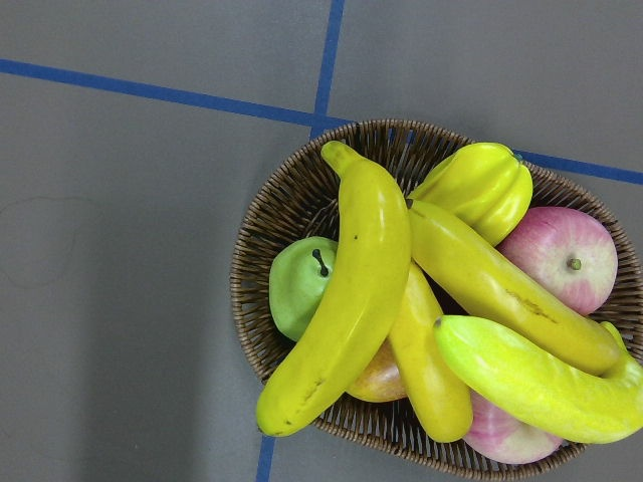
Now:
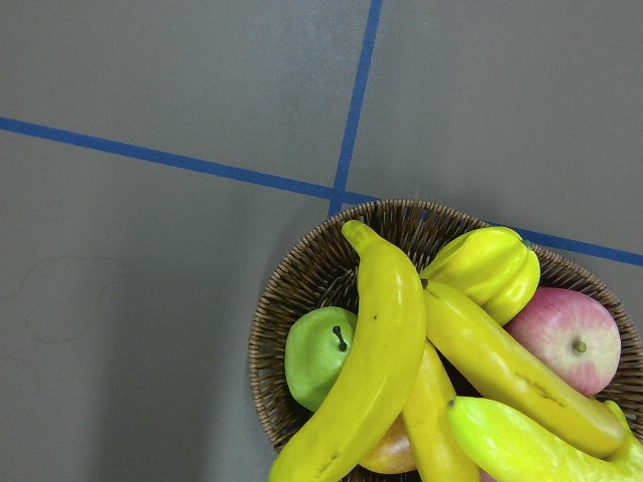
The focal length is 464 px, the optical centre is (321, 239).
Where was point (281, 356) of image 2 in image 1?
[266, 290]
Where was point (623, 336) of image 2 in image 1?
[620, 255]
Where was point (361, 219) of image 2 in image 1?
[342, 141]
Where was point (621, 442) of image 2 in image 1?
[616, 359]
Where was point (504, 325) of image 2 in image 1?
[496, 246]
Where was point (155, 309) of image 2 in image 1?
[133, 249]
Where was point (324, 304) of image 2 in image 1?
[308, 236]
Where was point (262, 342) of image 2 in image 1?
[244, 276]
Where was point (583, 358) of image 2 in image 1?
[577, 276]
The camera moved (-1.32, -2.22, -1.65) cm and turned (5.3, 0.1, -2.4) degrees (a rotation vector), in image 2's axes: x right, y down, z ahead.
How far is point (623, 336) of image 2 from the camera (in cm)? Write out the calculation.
In image 1: (620, 255)
Lens distortion: small
Without the rotation = (620, 255) rotated by (-5.3, -0.1, 2.4) degrees = (620, 311)
Parallax in y = 311 - 336 = -25 px
Pixels from centre = 311 - 239 = 72 px
Depth = (focal length * move down - pixels from centre * move ahead) / parallax = (464 * (-2.22) - 72 * (-1.65)) / (-25) = (-1030.08 - (-118.8)) / (-25) = -911.28 / (-25) = 36.5 cm
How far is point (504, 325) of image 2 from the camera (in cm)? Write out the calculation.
In image 1: (496, 246)
Lens distortion: small
Without the rotation = (496, 246) rotated by (-5.3, -0.1, 2.4) degrees = (495, 296)
Parallax in y = 296 - 325 = -29 px
Pixels from centre = 296 - 239 = 57 px
Depth = (focal length * move down - pixels from centre * move ahead) / parallax = (464 * (-2.22) - 57 * (-1.65)) / (-29) = (-1030.08 - (-94.05)) / (-29) = -936.03 / (-29) = 32.3 cm
